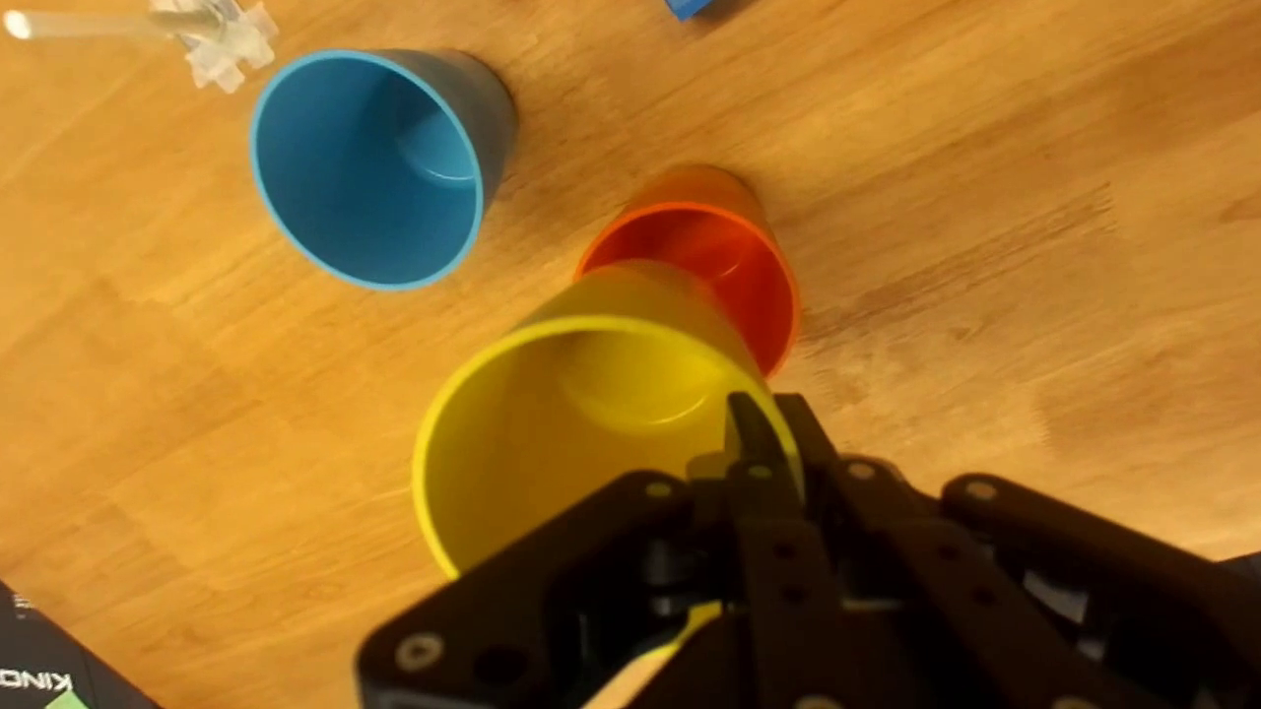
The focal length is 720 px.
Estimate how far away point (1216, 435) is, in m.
0.334
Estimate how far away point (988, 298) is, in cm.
31.4
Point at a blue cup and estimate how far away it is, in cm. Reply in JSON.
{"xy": [382, 134], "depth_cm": 30.3}
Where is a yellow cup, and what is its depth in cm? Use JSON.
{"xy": [584, 402], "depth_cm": 21.0}
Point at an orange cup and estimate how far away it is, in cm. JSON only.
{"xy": [697, 195], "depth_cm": 23.9}
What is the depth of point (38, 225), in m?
0.360
